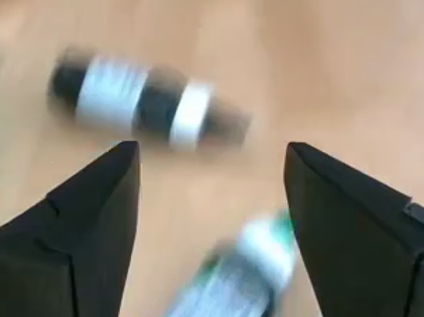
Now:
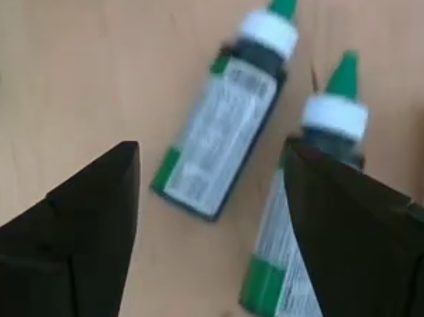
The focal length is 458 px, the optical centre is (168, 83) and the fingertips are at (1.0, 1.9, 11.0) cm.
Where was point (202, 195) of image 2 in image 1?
out of view
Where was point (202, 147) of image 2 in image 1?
out of view
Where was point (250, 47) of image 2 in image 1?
[242, 258]
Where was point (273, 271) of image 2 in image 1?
out of view
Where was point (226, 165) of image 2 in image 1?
out of view
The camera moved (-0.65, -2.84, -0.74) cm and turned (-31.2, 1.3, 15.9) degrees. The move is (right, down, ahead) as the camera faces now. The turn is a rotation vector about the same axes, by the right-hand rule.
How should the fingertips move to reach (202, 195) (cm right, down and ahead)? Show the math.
In image 1: out of view, so can't triangulate
Estimated depth ≈ 19.8 cm
Right of the camera = (x − centre x) × depth ÷ focal length = (202 − 168) × 19.8 ÷ 458 = 1.5 cm
Down from the camera = (y − centre y) × depth ÷ focal length = (195 − 83) × 19.8 ÷ 458 = 4.8 cm
From the fingertips = (right, down, depth) − fingertips = (1.5, 4.8, 19.8) − (1.0, 1.9, 11.0) = (0.5, 2.9, 8.8) cm
Would the fingertips close on that exact spot? no
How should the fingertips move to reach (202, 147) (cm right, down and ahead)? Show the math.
In image 1: out of view, so can't triangulate
Estimated depth ≈ 20.2 cm
Right of the camera = (x − centre x) × depth ÷ focal length = (202 − 168) × 20.2 ÷ 458 = 1.5 cm
Down from the camera = (y − centre y) × depth ÷ focal length = (147 − 83) × 20.2 ÷ 458 = 2.8 cm
From the fingertips = (right, down, depth) − fingertips = (1.5, 2.8, 20.2) − (1.0, 1.9, 11.0) = (0.5, 0.9, 9.2) cm
Would the fingertips close on that exact spot? no
